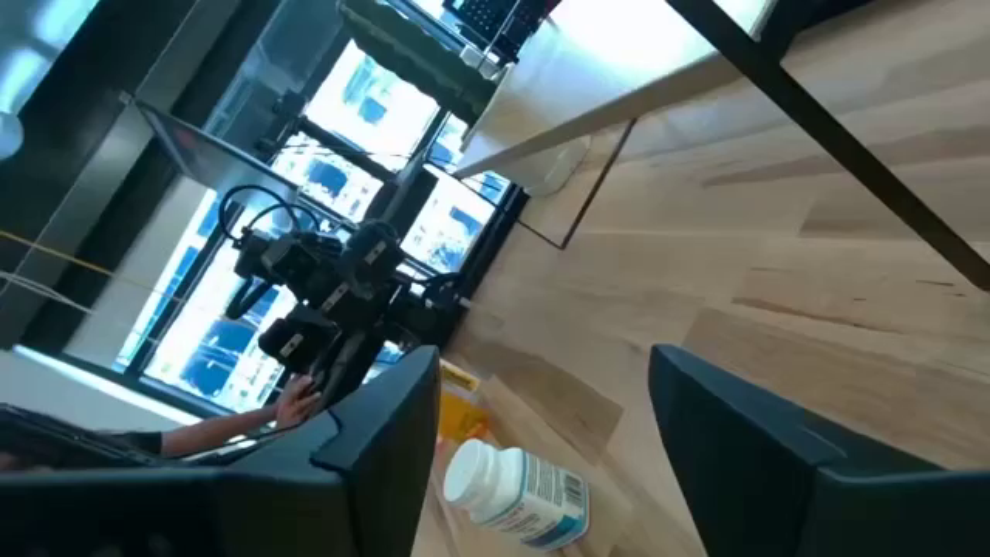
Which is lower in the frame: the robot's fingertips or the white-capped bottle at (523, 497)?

the white-capped bottle at (523, 497)

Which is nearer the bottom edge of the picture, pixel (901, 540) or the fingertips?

pixel (901, 540)

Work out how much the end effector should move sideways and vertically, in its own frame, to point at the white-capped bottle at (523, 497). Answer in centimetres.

right 0.1 cm; down 16.9 cm

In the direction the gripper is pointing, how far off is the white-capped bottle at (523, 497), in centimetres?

13.6 cm

